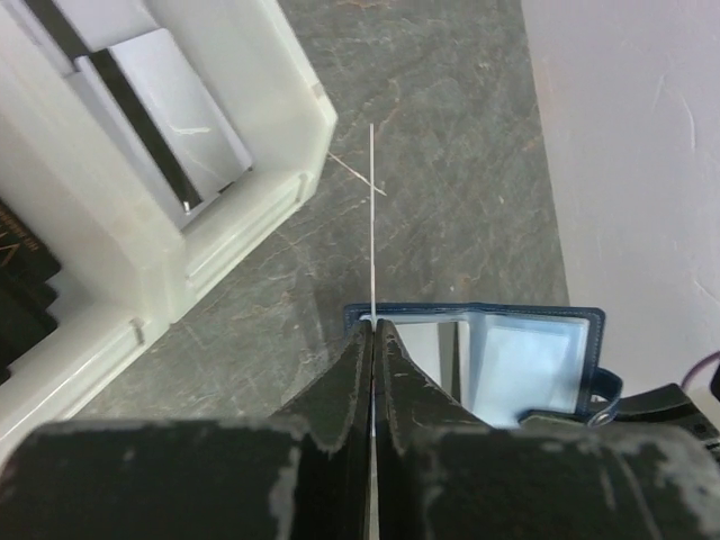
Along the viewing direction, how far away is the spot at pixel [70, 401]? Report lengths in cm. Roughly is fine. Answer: It's 20 cm away.
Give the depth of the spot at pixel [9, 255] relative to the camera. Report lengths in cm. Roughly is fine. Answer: Looks like 21 cm.
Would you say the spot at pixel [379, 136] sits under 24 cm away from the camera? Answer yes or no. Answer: No
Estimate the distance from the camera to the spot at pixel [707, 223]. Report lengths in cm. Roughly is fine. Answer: The depth is 58 cm.
